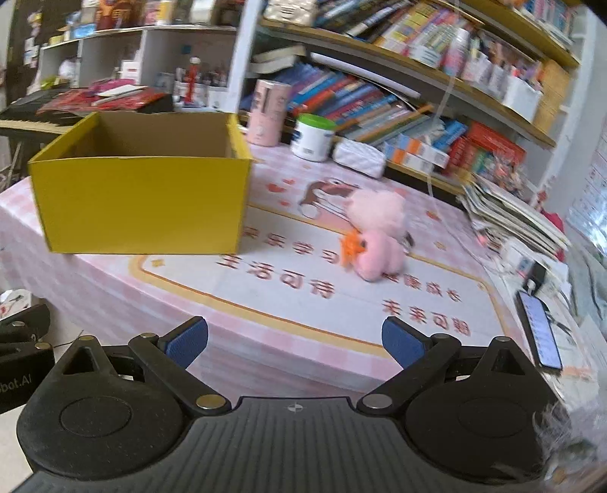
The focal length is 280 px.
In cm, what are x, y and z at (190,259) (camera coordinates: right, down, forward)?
(-11.7, 0.9, 30.8)

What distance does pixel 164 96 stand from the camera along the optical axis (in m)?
0.71

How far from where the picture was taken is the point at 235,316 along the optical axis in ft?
0.86

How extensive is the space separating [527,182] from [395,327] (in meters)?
0.92

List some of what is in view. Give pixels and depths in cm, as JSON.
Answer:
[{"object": "pink plush toy", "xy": [376, 239], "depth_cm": 34.4}, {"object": "white tub", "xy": [313, 138], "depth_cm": 62.5}, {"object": "pink checked tablecloth", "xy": [265, 330], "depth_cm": 26.1}]

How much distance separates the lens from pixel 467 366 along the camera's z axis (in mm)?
76

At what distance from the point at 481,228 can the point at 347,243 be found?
1.365 feet

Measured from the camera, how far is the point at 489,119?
739mm

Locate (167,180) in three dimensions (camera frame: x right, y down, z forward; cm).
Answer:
(-12.0, -6.8, 24.6)

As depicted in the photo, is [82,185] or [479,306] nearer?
[82,185]

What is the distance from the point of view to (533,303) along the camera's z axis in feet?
1.18

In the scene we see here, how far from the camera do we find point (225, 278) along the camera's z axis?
11.74 inches

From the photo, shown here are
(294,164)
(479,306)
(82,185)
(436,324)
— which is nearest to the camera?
(82,185)

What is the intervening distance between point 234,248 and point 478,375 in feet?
0.97

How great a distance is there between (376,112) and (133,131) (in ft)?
2.07

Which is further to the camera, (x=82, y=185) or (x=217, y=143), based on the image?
(x=217, y=143)

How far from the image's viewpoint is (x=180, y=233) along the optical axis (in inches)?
11.40

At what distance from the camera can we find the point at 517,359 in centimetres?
6.4
